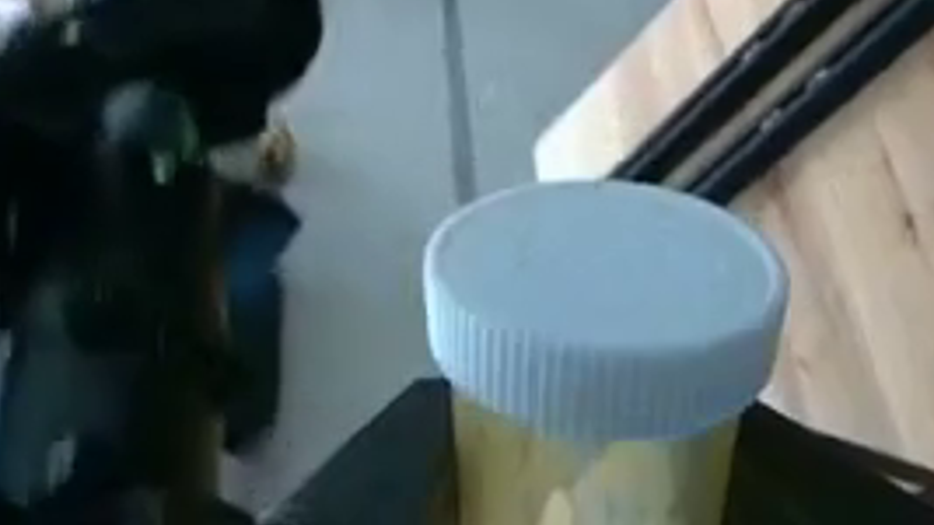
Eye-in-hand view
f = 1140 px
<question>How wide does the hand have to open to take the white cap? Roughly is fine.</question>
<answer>~3 centimeters</answer>
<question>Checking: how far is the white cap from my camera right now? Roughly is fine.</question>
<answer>~9 centimeters</answer>
